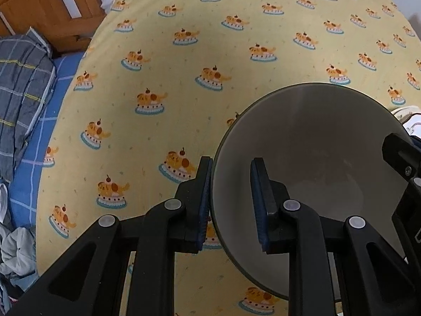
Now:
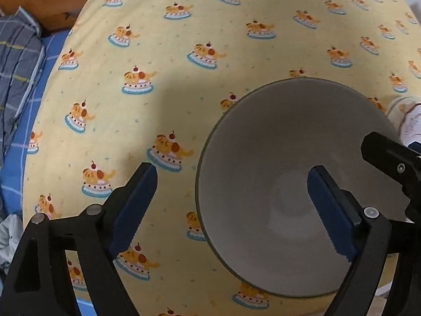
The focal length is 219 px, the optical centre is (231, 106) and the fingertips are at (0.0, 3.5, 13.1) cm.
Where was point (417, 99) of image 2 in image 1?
[414, 109]
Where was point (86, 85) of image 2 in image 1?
[101, 105]
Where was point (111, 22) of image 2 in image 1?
[123, 47]
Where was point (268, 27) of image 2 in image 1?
[270, 50]
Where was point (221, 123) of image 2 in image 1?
[230, 132]
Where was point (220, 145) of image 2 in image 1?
[230, 154]
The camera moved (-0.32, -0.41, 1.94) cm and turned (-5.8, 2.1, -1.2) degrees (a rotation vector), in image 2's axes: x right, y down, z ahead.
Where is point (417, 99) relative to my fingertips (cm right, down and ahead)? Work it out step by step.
In image 1: (414, 109)
Lens distortion: too large to triangulate
Depth ≈ 21.0 cm
Right of the camera ≈ 24.6 cm
Down from the camera ≈ -0.9 cm
From the fingertips = (right, down, depth) - fingertips = (24.6, -0.9, 21.0) - (0.0, 3.5, 13.1) = (24.6, -4.4, 7.9) cm
If I closed now, would that point be between the fingertips? no
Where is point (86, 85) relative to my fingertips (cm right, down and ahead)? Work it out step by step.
In image 1: (101, 105)
Lens distortion: too large to triangulate
Depth ≈ 21.8 cm
Right of the camera ≈ -17.2 cm
Down from the camera ≈ -2.5 cm
From the fingertips = (right, down, depth) - fingertips = (-17.2, -2.5, 21.8) - (0.0, 3.5, 13.1) = (-17.2, -6.0, 8.7) cm
If I closed now, would that point be between the fingertips? no
